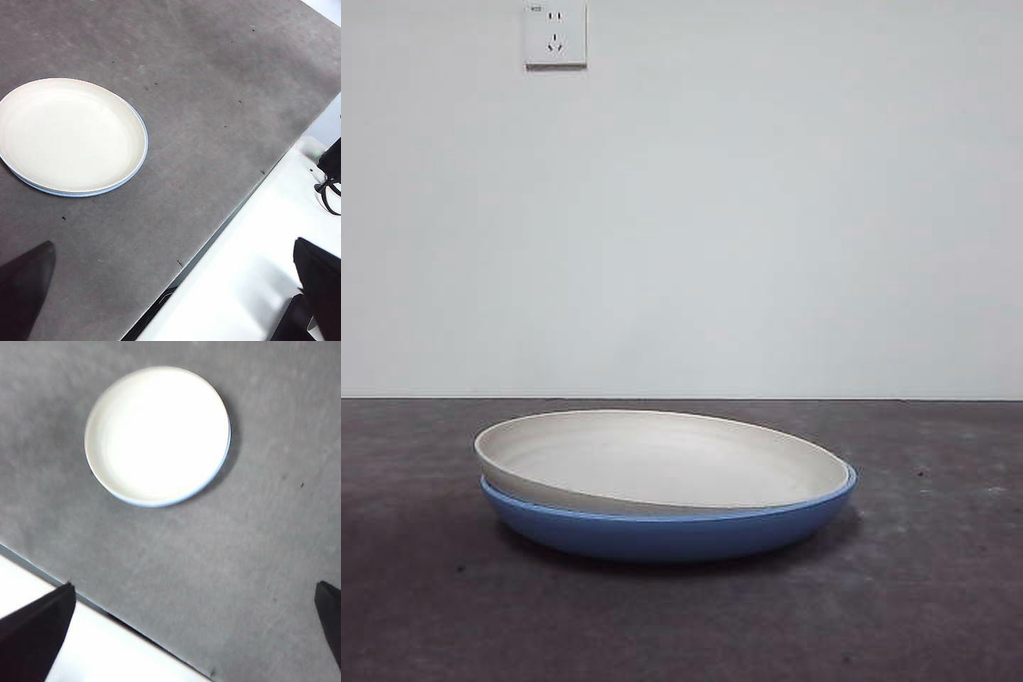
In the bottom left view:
**150 millimeters of clearance, enough for the blue plate located at (x=224, y=450)? Write 1 for yes and 0 for no.**
0

**The white plate located at (x=157, y=436): how wide? Give it in mm. Number only.**
205

**Say the depth of the white plate located at (x=157, y=436). Give it in mm. Number only.**
478

